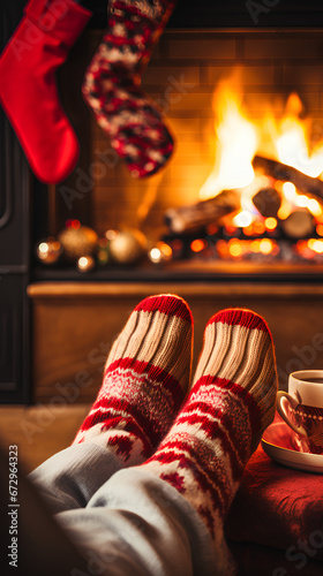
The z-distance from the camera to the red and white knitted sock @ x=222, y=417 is 0.99m.
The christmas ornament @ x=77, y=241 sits 1.80m from the camera.
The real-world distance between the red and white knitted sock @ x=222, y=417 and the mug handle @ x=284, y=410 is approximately 0.07m.
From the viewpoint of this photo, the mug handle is 0.97m away.
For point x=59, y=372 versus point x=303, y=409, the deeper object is point x=59, y=372.
